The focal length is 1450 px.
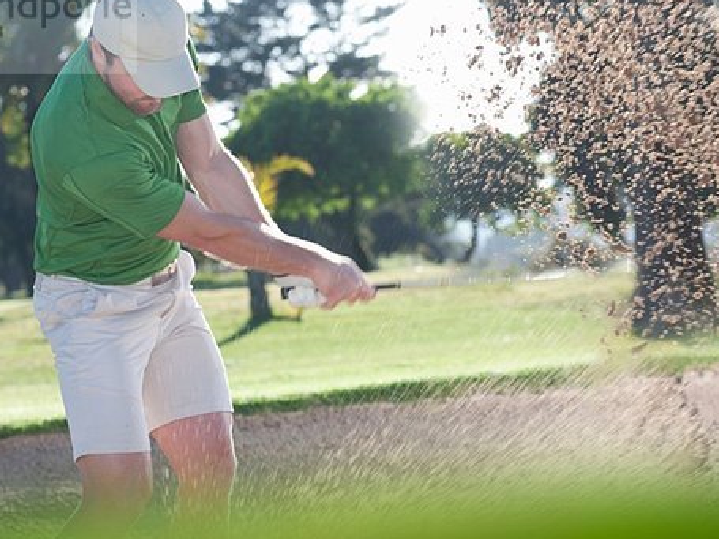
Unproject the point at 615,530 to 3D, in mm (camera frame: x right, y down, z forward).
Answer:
(1054, 1073, 5964)

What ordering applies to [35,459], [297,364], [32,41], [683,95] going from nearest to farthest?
[683,95] → [35,459] → [297,364] → [32,41]

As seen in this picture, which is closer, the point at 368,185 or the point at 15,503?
the point at 15,503

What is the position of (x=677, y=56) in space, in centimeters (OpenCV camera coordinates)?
(158, -106, 722)

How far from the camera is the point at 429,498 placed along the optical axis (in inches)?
283

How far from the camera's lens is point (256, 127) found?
25.1 m

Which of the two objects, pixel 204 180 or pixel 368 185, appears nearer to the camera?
pixel 204 180

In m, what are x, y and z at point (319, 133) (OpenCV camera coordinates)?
(-0.70, -2.41, 25.73)

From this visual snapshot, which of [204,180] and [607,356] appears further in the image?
[607,356]

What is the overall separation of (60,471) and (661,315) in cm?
363

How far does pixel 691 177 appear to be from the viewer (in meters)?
7.24

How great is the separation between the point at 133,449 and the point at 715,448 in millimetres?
4055

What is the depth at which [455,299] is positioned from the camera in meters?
17.8

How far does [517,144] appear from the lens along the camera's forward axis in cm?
723

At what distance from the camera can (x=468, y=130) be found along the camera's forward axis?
23.7 ft

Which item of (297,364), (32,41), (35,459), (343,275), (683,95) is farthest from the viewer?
(32,41)

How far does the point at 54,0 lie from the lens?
23.1 metres

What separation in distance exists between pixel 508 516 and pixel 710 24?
2.72 meters

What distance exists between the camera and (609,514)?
20.9 feet

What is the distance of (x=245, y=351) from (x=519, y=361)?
19.8ft

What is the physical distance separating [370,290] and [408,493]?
3401 mm

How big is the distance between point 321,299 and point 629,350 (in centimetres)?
530

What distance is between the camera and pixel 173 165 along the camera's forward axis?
14.4 feet
